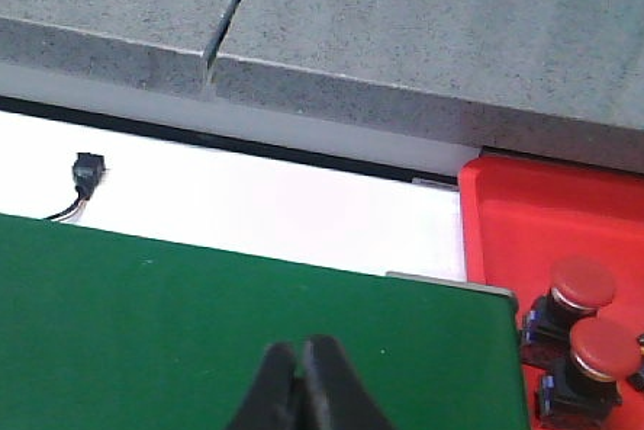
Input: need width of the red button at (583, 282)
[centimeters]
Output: 3.5 cm.
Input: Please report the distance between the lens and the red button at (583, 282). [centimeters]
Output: 41.1 cm.
